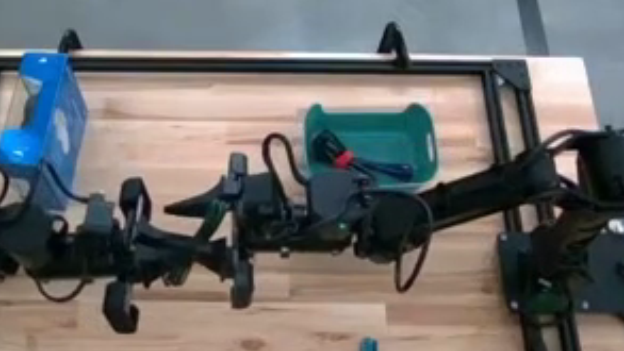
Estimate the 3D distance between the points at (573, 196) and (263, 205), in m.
0.311
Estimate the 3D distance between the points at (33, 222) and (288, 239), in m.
0.281
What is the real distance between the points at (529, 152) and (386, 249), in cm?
18.1
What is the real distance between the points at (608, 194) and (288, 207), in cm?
32.5
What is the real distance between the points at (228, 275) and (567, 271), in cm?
46.5
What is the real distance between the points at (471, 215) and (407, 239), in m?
0.073
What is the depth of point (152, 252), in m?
0.786
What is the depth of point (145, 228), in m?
0.798
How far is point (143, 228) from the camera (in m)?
0.797
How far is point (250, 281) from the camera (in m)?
0.709
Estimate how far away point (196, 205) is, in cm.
78.9
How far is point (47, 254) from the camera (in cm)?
76.5
